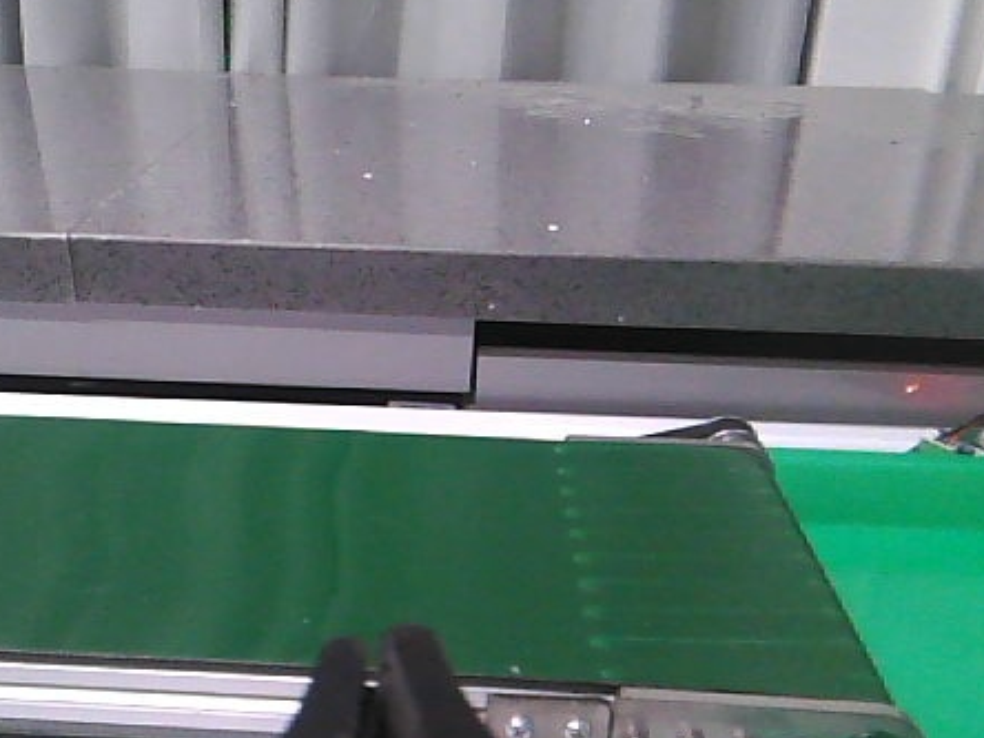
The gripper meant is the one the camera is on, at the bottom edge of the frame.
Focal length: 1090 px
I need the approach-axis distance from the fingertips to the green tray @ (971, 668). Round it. 0.25 m.
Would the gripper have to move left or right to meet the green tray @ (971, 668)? Right.
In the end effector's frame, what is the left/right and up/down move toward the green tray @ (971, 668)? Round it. Right 0.22 m, then down 0.16 m.
